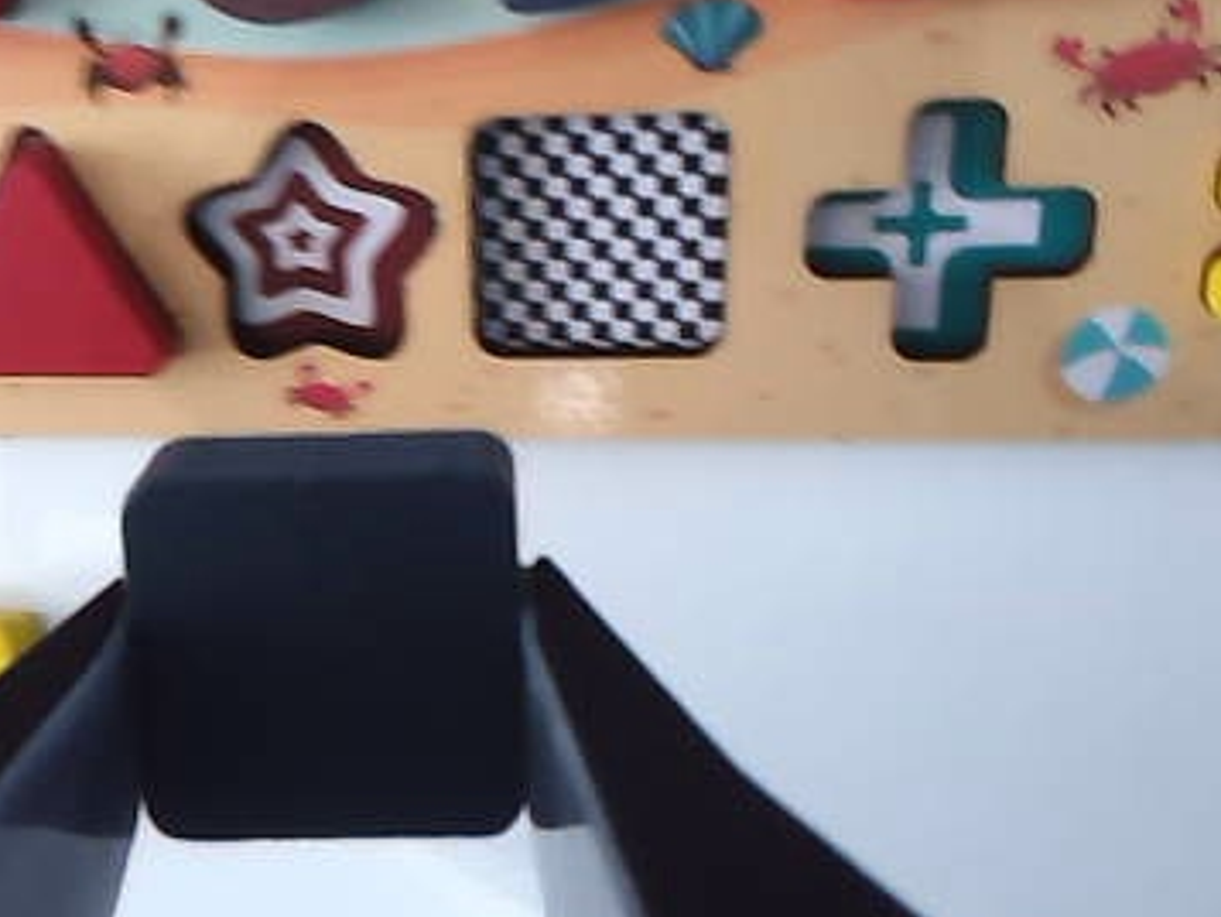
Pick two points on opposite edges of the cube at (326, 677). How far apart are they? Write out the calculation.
Actual span ≈ 3.0 cm
Endpoints: (319, 435), (332, 835)
Span in the image = sqrt((332 - 319)^2 + (835 - 435)^2) = 400 px
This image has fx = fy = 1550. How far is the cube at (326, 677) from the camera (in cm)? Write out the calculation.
Depth = focal length * actual span / span in the image = 1550 * 3.0 / 400 = 11.6 cm
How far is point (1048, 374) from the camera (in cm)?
21.8
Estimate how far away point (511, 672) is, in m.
0.112
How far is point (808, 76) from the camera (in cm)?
20.7
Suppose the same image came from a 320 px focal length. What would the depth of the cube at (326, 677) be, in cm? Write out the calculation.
Depth = focal length * actual span / span in the image = 320 * 3.0 / 400 = 2.4 cm
